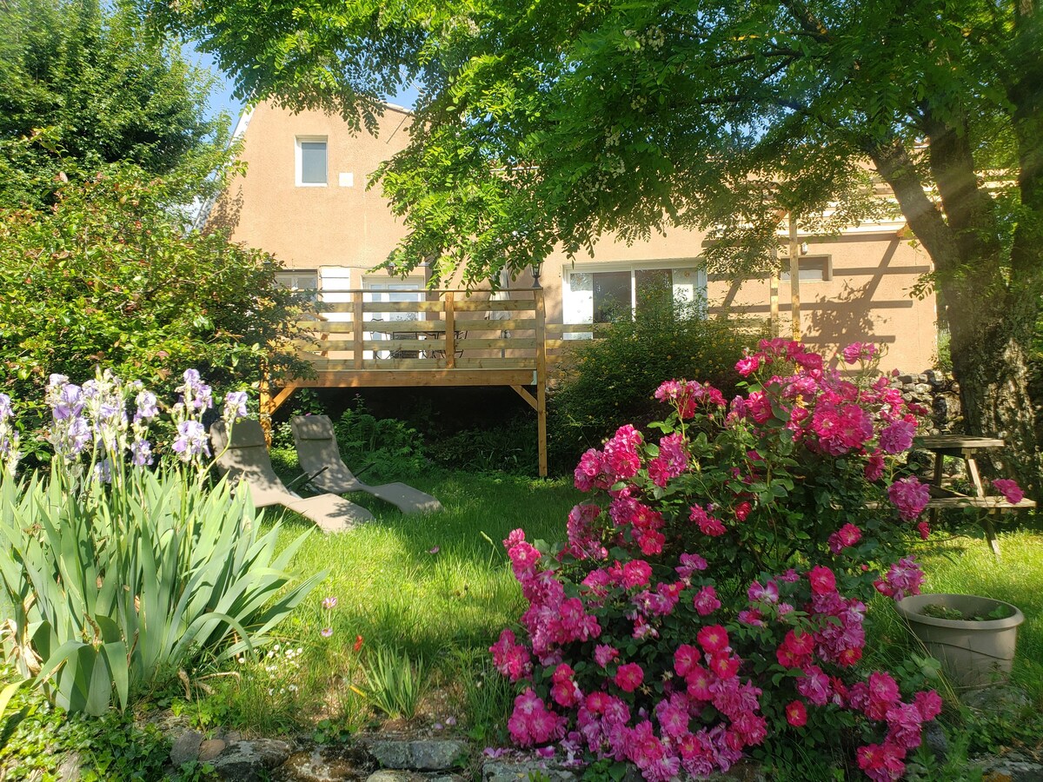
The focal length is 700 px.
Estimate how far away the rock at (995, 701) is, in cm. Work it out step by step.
Endpoints: (960, 697), (1030, 701)
True span ≈ 28.0 cm
Apparent span = sqrt((1030 - 960)^2 + (701 - 697)^2) = 70 px
Distance = focal length * true span / apparent span = 700 * 28.0 / 70 = 280.0 cm
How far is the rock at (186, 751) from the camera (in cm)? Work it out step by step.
Endpoints: (189, 730), (177, 767)
True span ≈ 14.3 cm
Apparent span = sqrt((189 - 177)^2 + (767 - 730)^2) = 39 px
Distance = focal length * true span / apparent span = 700 * 14.3 / 39 = 256.7 cm
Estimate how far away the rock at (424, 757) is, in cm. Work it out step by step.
Endpoints: (370, 753), (467, 753)
True span ≈ 35.4 cm
Apparent span = 467 - 370 = 97 px
Distance = focal length * true span / apparent span = 700 * 35.4 / 97 = 255.5 cm
